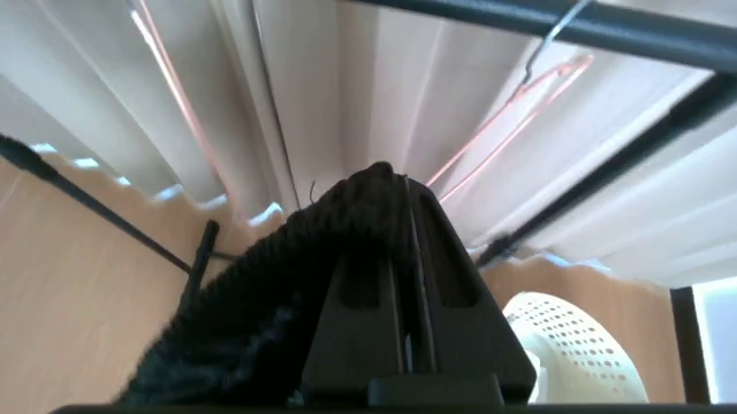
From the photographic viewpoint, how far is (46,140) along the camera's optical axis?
1.34m

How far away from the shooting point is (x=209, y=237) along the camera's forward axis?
1379mm

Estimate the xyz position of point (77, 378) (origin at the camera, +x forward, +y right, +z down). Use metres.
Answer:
(1.184, -0.933, 0.547)

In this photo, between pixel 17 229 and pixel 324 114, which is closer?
pixel 324 114

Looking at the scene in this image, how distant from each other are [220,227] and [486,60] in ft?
3.80

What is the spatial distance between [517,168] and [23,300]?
5.360ft

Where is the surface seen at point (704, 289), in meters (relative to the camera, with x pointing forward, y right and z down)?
(1.313, 1.172, 0.285)

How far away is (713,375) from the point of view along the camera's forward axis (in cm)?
122.7

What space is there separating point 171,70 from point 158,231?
0.85 m

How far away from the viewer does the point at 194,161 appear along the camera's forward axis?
1167 mm

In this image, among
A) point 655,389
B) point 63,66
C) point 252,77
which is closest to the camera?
point 252,77

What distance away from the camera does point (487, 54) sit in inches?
23.20

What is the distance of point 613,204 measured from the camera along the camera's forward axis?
92.0cm

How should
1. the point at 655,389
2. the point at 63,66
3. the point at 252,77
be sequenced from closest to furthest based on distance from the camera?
the point at 252,77
the point at 63,66
the point at 655,389

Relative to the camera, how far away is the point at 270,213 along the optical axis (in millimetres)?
1449

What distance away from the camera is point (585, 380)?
115.0 cm

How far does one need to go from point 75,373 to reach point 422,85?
1380 millimetres

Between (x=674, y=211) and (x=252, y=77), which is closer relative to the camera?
(x=252, y=77)

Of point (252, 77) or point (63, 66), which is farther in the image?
point (63, 66)

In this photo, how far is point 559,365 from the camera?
4.084 feet

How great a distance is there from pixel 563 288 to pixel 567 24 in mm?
1454

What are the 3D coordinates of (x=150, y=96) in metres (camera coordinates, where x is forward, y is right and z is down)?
(0.876, -0.516, -0.264)

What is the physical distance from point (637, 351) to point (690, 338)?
0.18 metres
